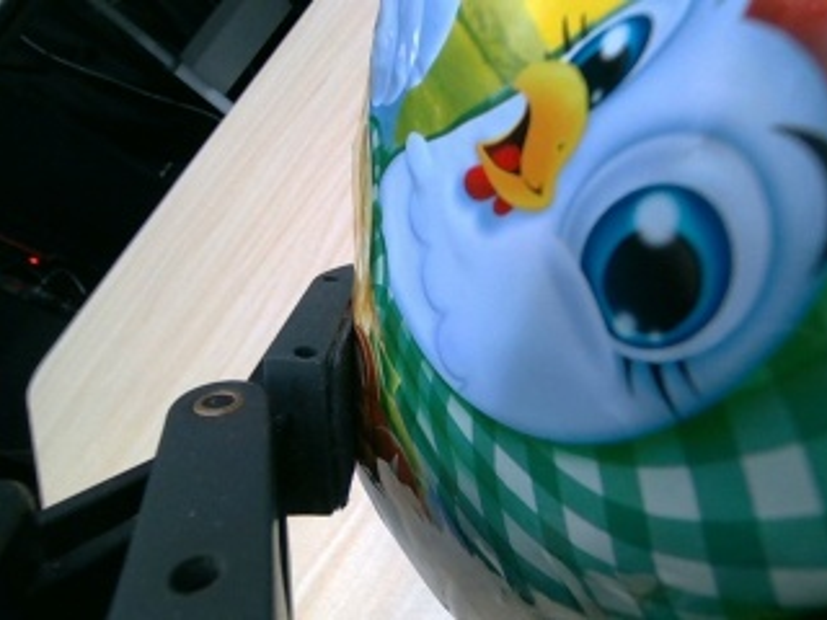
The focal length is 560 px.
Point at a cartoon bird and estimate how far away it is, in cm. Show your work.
Location: (613, 220)
Edge pixels: (430, 363), (826, 77)
Apparent size = √((826 - 430)² + (363 - 77)²) = 488 px
Physical size ≈ 5.1 cm
Distance from the camera = focal length · physical size / apparent size = 560 · 5.1 / 488 = 5.9 cm
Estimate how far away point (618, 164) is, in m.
0.054
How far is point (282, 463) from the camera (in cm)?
8.7
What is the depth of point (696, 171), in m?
0.050
